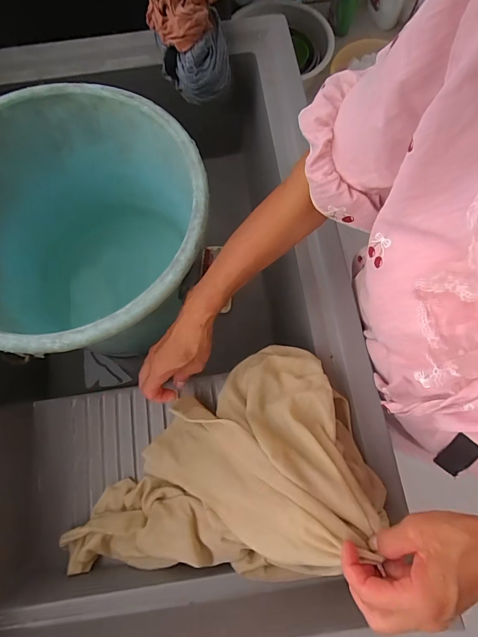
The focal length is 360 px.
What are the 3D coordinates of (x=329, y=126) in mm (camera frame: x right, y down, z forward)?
(72, -153, 279)

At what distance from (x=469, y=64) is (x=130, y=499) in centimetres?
50.0

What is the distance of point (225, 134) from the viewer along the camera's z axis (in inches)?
26.72

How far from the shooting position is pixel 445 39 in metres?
0.182

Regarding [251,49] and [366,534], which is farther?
[251,49]

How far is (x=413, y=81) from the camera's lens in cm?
20.3

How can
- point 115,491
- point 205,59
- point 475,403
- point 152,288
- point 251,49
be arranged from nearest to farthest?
point 475,403, point 152,288, point 115,491, point 205,59, point 251,49

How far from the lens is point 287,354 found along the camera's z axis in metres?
0.426

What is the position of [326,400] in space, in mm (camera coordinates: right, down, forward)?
(94, 86, 390)

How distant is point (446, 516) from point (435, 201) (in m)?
0.225

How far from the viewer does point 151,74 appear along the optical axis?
1.821 feet

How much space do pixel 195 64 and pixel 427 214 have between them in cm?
43.5

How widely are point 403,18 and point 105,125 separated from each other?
135.4 cm

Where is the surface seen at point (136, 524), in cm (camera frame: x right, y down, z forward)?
(-11.7, 23.5, 43.0)

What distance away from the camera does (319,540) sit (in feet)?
1.043

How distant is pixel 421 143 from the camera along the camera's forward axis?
0.202m

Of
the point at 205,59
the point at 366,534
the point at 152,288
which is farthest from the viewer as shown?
the point at 205,59

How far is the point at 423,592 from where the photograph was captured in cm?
25.3

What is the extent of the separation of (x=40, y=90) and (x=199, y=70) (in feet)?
0.707

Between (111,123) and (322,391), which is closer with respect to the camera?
(322,391)

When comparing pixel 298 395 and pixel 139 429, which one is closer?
pixel 298 395

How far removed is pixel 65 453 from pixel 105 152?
430mm

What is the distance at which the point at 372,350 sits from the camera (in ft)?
1.403
